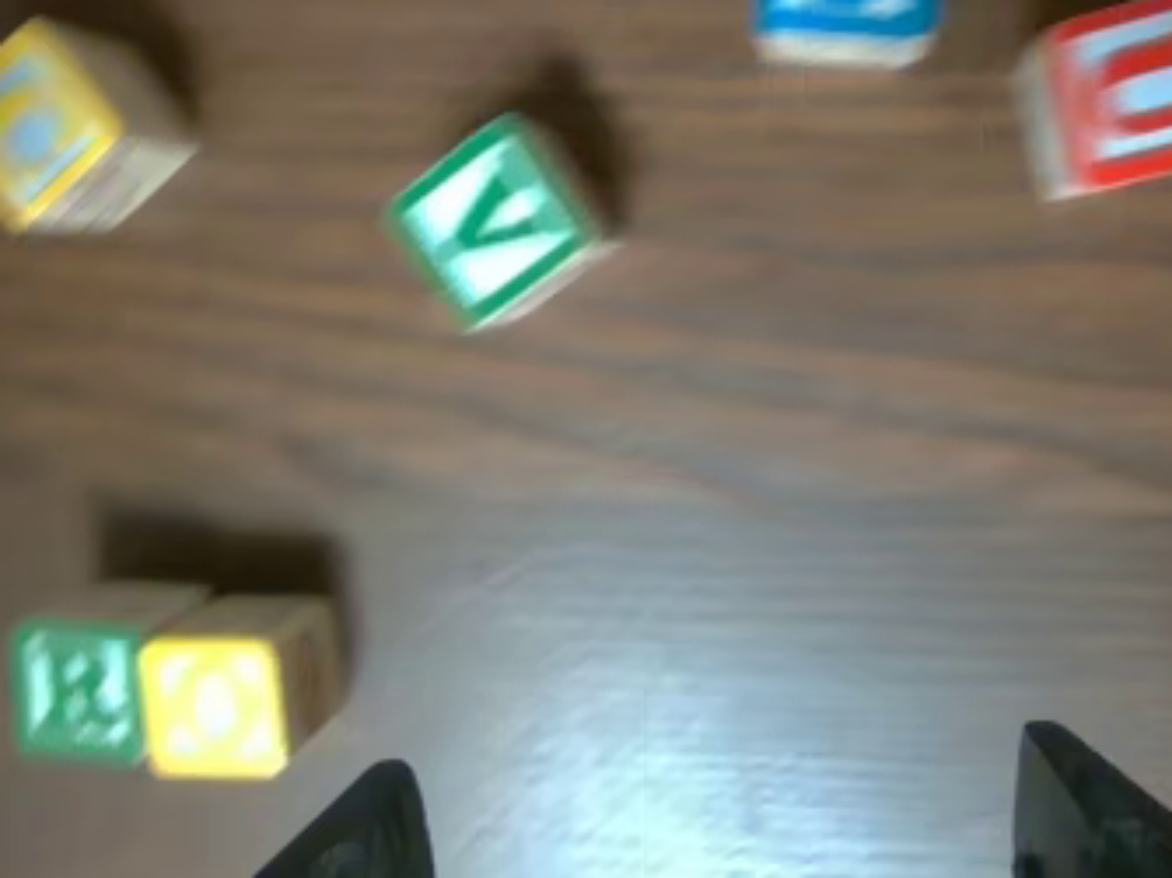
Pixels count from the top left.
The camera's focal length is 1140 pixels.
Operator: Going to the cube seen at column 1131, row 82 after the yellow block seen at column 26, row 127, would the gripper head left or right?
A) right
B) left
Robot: A
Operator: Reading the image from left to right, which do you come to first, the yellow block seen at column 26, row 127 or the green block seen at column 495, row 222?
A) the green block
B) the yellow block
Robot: B
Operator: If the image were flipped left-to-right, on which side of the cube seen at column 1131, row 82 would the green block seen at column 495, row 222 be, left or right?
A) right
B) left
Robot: A
